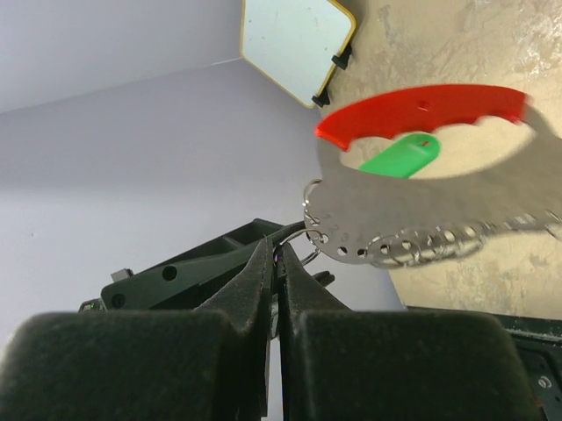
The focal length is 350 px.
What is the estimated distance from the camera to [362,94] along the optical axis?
2.045 ft

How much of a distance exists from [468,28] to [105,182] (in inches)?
28.72

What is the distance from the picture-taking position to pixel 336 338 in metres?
0.039

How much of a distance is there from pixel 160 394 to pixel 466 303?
0.602 m

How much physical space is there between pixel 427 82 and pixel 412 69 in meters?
0.033

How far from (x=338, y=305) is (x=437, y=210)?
9.4 cm

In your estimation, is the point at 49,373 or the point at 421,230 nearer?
the point at 49,373

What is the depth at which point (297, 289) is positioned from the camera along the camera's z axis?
0.092 meters

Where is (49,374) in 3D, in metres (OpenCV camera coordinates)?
(-0.022, 0.015, 0.031)

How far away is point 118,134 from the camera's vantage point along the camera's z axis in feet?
2.601

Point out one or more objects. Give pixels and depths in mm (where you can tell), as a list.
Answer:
- perforated metal tag (421,210): 156 mm
- red fob (413,112)

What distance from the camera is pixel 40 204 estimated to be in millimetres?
733

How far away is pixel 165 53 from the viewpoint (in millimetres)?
774

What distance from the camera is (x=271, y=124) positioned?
0.850 meters

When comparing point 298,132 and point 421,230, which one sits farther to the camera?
point 298,132

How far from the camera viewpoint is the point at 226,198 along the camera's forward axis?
792 millimetres

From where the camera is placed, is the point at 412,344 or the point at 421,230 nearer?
the point at 412,344

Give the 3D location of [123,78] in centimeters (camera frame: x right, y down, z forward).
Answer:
(-38.2, -32.0, 79.8)
